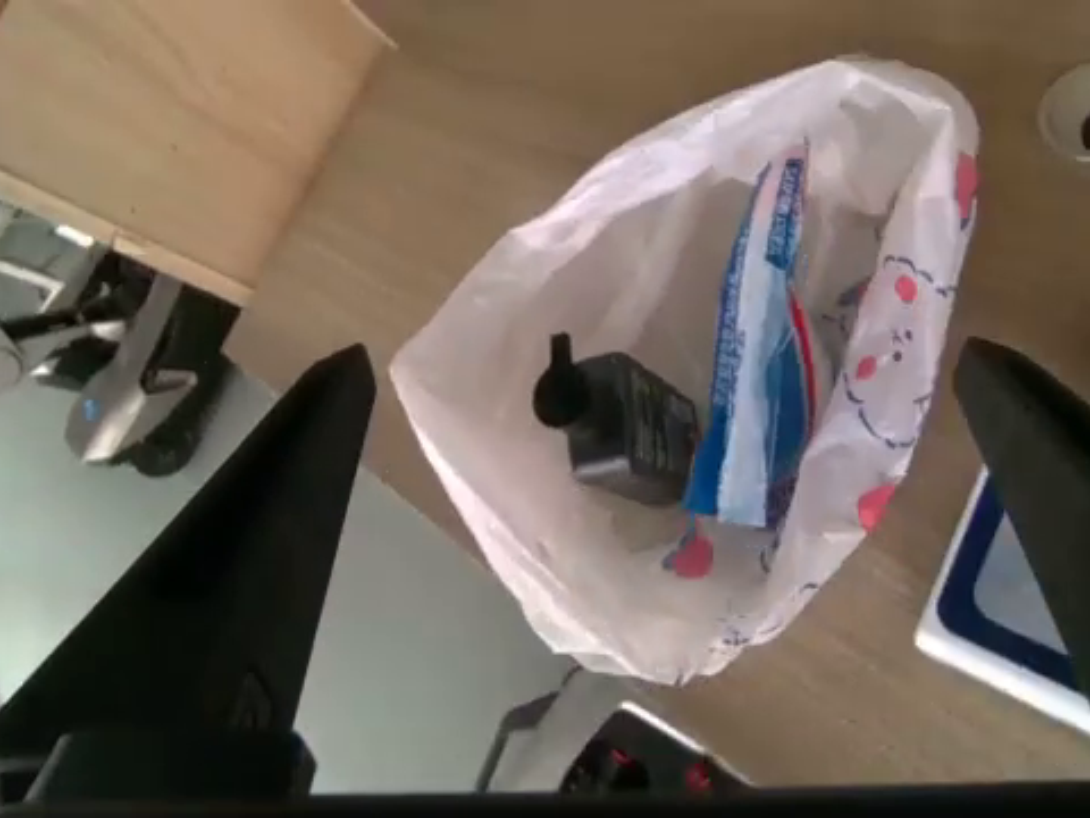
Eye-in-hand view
In reality, the bag is 0.292 m wide.
The bag lies at roughly 0.395 m from the camera.
